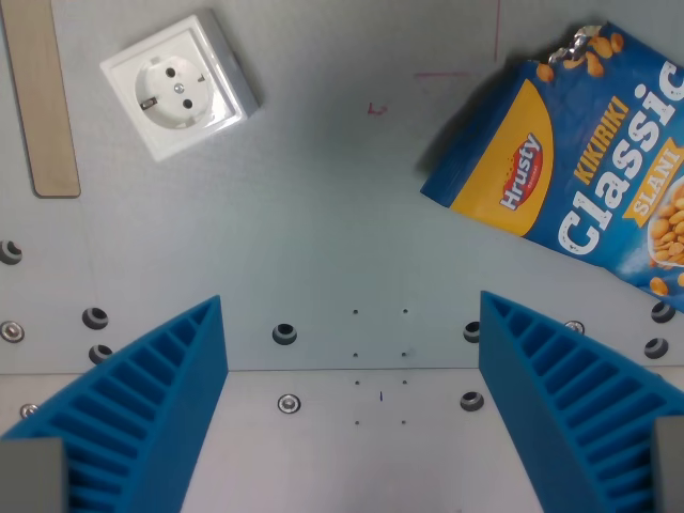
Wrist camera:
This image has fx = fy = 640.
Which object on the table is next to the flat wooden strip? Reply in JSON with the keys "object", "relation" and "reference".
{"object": "white wall socket", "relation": "next to", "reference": "flat wooden strip"}
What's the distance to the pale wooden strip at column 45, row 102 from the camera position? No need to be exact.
50 cm.
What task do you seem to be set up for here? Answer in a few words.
Picking up objects from a table
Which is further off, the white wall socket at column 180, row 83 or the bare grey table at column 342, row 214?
The bare grey table.
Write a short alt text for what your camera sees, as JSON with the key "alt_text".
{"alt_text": "A white wall socket, a blue snack bag and a flat wooden strip on a grey work surface, with blue gripper fingers in the foreground"}
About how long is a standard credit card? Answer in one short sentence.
A standard credit card is about 8.6 centimetres long.
